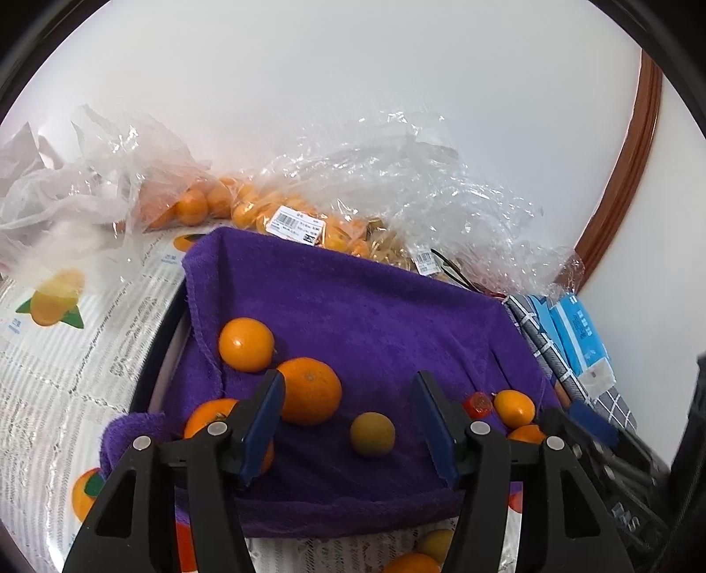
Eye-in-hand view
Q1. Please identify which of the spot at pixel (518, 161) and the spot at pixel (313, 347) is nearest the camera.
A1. the spot at pixel (313, 347)

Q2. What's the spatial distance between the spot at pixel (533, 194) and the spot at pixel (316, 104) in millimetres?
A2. 412 millimeters

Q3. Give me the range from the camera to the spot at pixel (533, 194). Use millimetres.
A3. 394 millimeters

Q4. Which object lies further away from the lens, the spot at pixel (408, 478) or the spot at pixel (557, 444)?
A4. the spot at pixel (408, 478)

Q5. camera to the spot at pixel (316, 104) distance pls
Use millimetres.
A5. 279 millimeters

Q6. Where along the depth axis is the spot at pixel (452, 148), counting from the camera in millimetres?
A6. 338 millimeters

